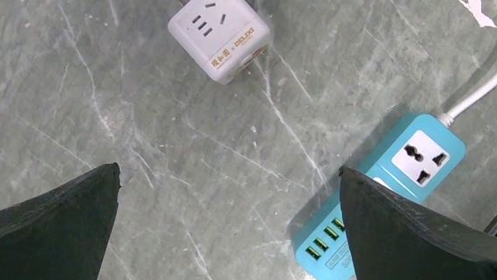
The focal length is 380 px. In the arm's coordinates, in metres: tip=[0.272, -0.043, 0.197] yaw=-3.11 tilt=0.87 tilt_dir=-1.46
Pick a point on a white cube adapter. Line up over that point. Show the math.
White cube adapter: at (219, 30)
Spot straight below the gripper: (257, 144)
Error right in the picture ≈ -0.024 m
Error up in the picture ≈ 0.087 m
Picture right, in the arm's axes = (cos(yaw), sin(yaw)) = (cos(-3.11), sin(-3.11)) = (-1.000, -0.032)
Picture up, in the arm's axes = (-sin(yaw), cos(yaw)) = (0.032, -1.000)
Move = error right · picture right + error up · picture up = -0.024 · (-1.000, -0.032) + 0.087 · (0.032, -1.000) = (0.027, -0.086) m
Goal = tip + move = (0.272, -0.043) + (0.027, -0.086) = (0.299, -0.129) m
Length of the move = √(0.027² + (-0.086)²) = 0.090 m
Lined up already (within 0.02 m)? 0.090 ≥ 0.02, so no
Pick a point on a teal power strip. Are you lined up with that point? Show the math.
Teal power strip: at (404, 177)
Spot straight below the gripper: (257, 144)
Error right in the picture ≈ 0.117 m
Error up in the picture ≈ -0.022 m
Picture right, in the arm's axes = (cos(yaw), sin(yaw)) = (cos(-3.11), sin(-3.11)) = (-1.000, -0.032)
Picture up, in the arm's axes = (-sin(yaw), cos(yaw)) = (0.032, -1.000)
Move = error right · picture right + error up · picture up = 0.117 · (-1.000, -0.032) + (-0.022) · (0.032, -1.000) = (-0.118, 0.018) m
Goal = tip + move = (0.272, -0.043) + (-0.118, 0.018) = (0.154, -0.025) m
Length of the move = √((-0.118)² + 0.018²) = 0.119 m
Lined up (within 0.02 m)? 0.119 ≥ 0.02, so no
